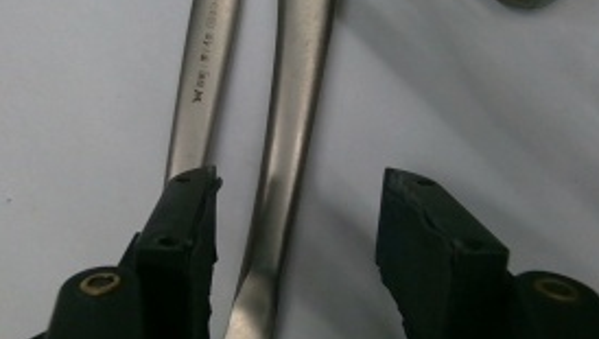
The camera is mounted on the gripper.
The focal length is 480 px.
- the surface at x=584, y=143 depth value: 4.8 inches
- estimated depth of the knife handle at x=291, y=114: 4.8 inches
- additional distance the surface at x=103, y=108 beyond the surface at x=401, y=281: 1.5 inches
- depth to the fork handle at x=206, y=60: 4.9 inches
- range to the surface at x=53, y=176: 4.9 inches
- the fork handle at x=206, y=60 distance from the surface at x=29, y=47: 2.1 inches
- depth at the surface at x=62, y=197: 4.9 inches
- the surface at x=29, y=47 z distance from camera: 5.1 inches
